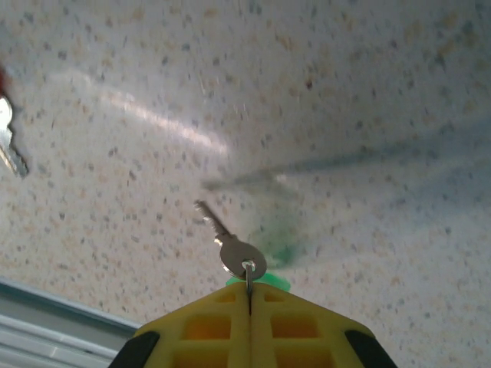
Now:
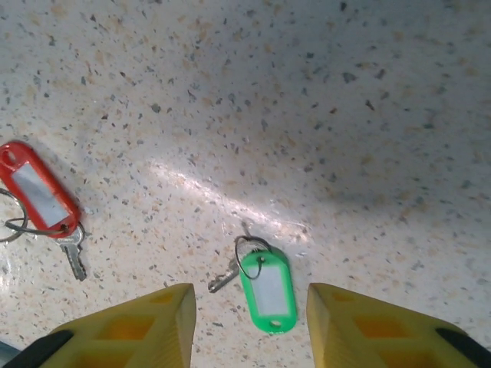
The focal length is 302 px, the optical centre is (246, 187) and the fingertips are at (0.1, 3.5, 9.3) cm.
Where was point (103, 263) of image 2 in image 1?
[47, 151]
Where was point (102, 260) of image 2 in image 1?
[45, 146]
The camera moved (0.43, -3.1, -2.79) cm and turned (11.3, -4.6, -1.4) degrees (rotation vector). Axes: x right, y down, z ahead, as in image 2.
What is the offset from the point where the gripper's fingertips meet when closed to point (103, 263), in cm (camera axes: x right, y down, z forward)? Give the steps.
Same point in image 1: (47, 151)
Lens distortion: small
Without the rotation = (47, 151) rotated by (-11.3, 4.6, 1.4) degrees = (81, 207)
Parallax in y = 207 - 263 = -56 px
Pixels from centre = 207 - 187 = 20 px
Depth = (focal length * move down - pixels from centre * move ahead) / parallax = (302 * (-3.1) - 20 * (-2.79)) / (-56) = (-936.2 - (-55.8)) / (-56) = -880.4 / (-56) = 15.7 cm
Right of the camera = (x - centre x) * depth / focal length = (103 - 246) * 15.7 / 302 = -7.4 cm
Down from the camera = (y - centre y) * depth / focal length = (263 - 187) * 15.7 / 302 = 4.0 cm
Offset = (right, down, depth) - fingertips = (-7.4, 4.0, 15.7) - (0.1, 3.5, 9.3) = (-7.5, 0.5, 6.4) cm
Between the fingers? no
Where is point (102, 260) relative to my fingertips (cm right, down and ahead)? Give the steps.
Same point in image 1: (45, 146)
Lens distortion: small
Without the rotation = (45, 146) rotated by (-11.3, 4.6, 1.4) degrees = (80, 202)
Parallax in y = 202 - 260 = -58 px
Pixels from centre = 202 - 187 = 15 px
Depth = (focal length * move down - pixels from centre * move ahead) / parallax = (302 * (-3.1) - 15 * (-2.79)) / (-58) = (-936.2 - (-41.85)) / (-58) = -894.35 / (-58) = 15.4 cm
Right of the camera = (x - centre x) * depth / focal length = (102 - 246) * 15.4 / 302 = -7.3 cm
Down from the camera = (y - centre y) * depth / focal length = (260 - 187) * 15.4 / 302 = 3.7 cm
Offset = (right, down, depth) - fingertips = (-7.3, 3.7, 15.4) - (0.1, 3.5, 9.3) = (-7.4, 0.2, 6.1) cm
Between the fingers? no
